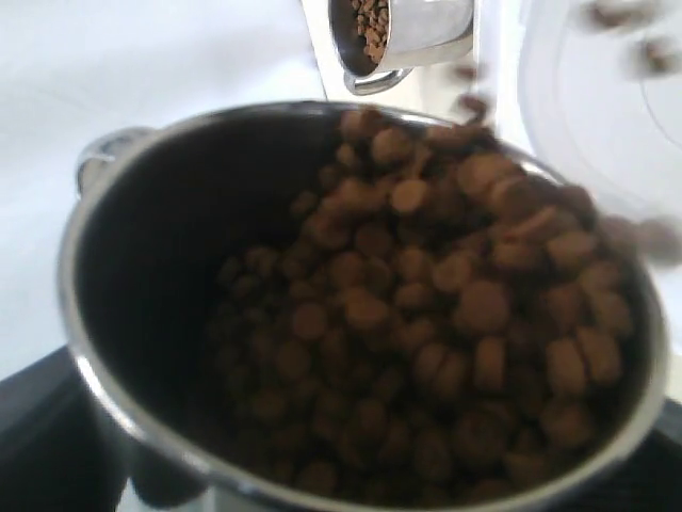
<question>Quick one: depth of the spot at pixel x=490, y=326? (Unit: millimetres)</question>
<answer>86</answer>
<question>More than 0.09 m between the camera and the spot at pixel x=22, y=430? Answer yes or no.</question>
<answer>No</answer>
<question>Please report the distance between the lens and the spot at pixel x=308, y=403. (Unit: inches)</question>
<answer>3</answer>
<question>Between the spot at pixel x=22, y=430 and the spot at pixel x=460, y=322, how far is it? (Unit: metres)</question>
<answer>0.06</answer>
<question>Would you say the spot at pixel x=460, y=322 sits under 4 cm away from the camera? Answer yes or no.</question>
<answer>No</answer>
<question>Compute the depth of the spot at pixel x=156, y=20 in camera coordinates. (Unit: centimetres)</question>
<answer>51</answer>
